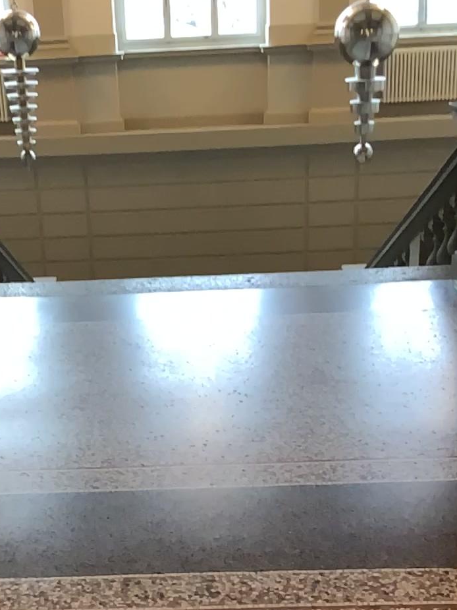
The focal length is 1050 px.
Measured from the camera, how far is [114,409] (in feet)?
13.2

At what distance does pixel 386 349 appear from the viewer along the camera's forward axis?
4602 millimetres

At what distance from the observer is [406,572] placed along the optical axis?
2.82 metres

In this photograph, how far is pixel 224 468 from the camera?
3.48 meters

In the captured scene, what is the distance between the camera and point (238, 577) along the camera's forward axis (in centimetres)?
280

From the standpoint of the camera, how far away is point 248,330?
4.94 meters

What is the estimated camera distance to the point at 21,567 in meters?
2.85

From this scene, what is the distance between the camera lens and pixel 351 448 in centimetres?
362
